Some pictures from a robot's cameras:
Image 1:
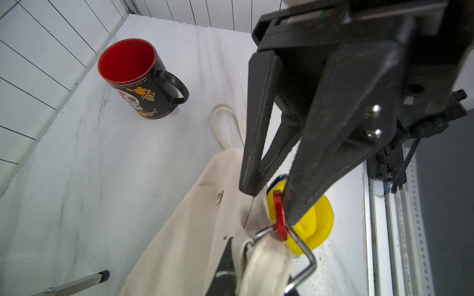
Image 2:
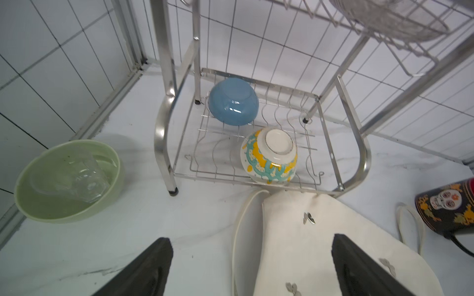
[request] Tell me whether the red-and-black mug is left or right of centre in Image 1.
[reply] left
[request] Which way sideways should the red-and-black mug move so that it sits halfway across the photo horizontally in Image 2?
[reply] left
